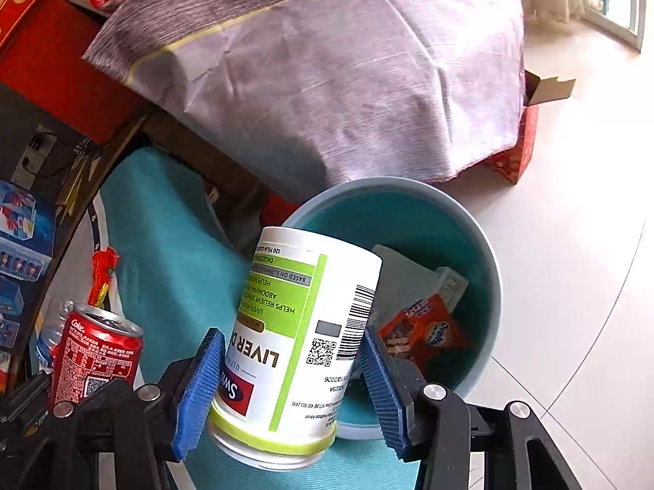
how far away is the round teal bin located at (490, 296) from the camera in this shot
Answer in centimeters. Leave out the unit. (Use missing if it's out of view.)
Answer:
19.4
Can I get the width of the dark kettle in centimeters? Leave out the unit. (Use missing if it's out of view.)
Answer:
missing
With the gripper opened to 6 centimeters, will the white pill bottle fit between the fingers? Write 1 for yes and 0 for no. (Use missing if it's out of view.)
Answer:
1
Point to the orange snack packet, then give the depth in centimeters. (Use missing if it's out of view.)
Answer:
(426, 336), 26.3 centimeters
